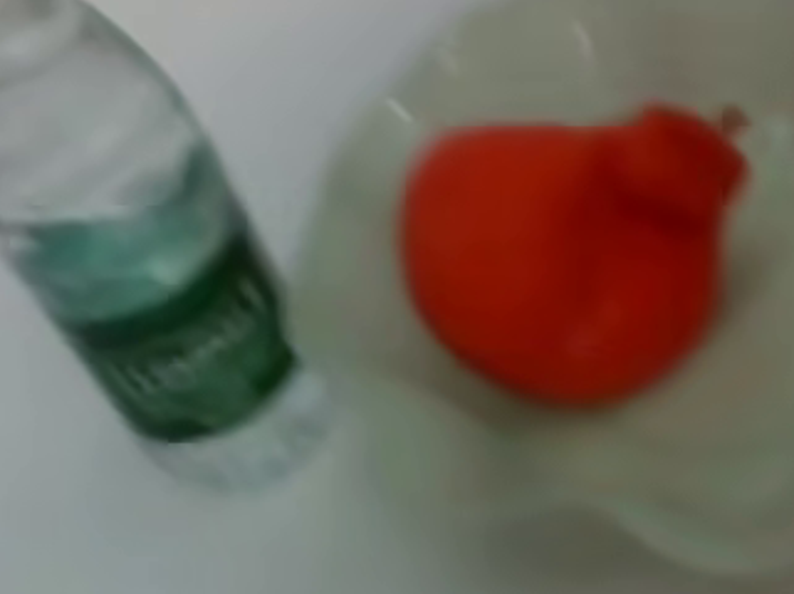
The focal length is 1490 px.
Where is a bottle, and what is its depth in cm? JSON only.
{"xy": [92, 174], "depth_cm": 34.4}
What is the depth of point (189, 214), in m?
0.36
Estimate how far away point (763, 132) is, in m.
0.43
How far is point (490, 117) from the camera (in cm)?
43.2
